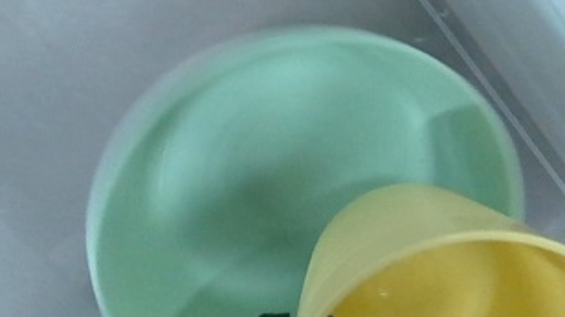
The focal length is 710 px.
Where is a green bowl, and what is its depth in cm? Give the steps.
Position in the image: (221, 180)
Edges: (94, 287), (463, 79)
Apparent size = √((463 - 94)² + (287 - 79)²) = 424 px
Physical size ≈ 13.3 cm
Depth = focal length × physical size / apparent size = 710 × 13.3 / 424 = 22.3 cm
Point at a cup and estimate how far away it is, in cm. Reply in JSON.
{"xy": [470, 314], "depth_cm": 21.6}
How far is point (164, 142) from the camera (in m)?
0.23
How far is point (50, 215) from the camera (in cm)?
24.4
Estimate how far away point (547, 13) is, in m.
0.24
